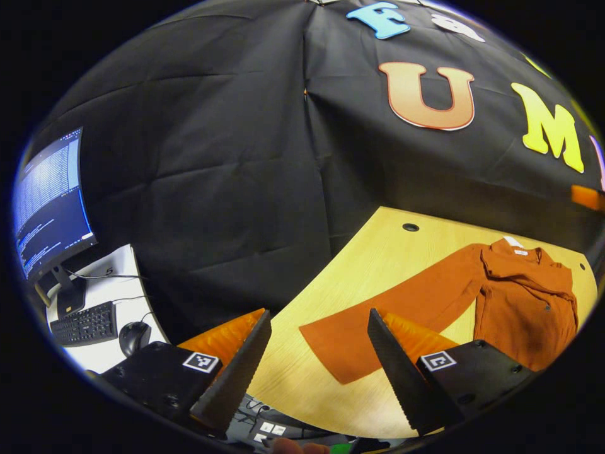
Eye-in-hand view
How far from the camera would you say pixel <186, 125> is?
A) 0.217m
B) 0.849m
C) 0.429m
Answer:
C)
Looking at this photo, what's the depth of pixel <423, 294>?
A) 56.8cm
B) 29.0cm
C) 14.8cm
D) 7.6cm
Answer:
B)
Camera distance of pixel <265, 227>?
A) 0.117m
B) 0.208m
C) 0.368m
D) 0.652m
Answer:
D)
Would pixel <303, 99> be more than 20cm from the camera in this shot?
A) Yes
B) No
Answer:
A)
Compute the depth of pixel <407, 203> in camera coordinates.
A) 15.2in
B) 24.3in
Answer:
B)
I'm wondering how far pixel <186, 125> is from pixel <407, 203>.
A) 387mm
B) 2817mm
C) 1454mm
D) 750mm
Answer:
D)
